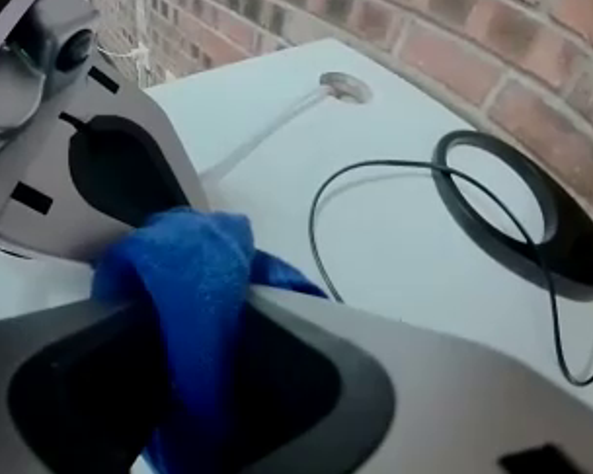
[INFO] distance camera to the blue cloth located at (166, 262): 3.6 inches.
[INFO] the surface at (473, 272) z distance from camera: 8.3 inches.
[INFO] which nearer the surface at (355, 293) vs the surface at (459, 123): The surface at (355, 293).
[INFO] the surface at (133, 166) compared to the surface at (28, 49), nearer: The surface at (28, 49).
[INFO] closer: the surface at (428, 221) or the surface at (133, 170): The surface at (133, 170).
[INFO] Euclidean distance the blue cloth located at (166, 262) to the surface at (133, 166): 2.1 inches.
